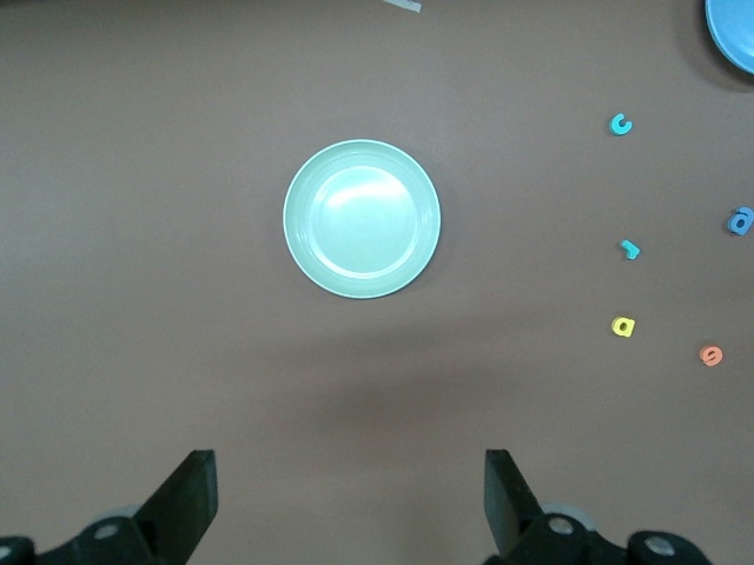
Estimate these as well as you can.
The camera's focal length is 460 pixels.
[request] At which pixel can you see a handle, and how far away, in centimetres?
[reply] handle not visible
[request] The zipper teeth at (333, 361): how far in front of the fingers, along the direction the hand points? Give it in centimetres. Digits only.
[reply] not found
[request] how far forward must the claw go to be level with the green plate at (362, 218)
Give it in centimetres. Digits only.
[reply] 43.2
